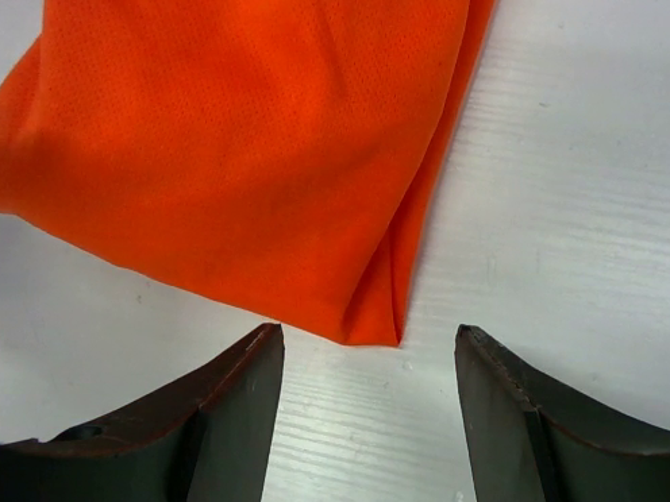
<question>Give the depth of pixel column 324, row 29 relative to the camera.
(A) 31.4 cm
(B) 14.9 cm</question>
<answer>B</answer>
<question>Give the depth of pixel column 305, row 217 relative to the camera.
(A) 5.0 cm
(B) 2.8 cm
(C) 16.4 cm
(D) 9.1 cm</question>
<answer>C</answer>
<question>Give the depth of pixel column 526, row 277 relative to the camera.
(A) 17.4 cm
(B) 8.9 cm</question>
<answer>A</answer>
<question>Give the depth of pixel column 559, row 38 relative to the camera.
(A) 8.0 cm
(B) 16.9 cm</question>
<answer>B</answer>
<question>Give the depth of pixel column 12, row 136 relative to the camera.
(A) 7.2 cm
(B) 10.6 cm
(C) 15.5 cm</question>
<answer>C</answer>
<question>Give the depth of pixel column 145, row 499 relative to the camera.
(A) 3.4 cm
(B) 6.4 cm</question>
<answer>B</answer>
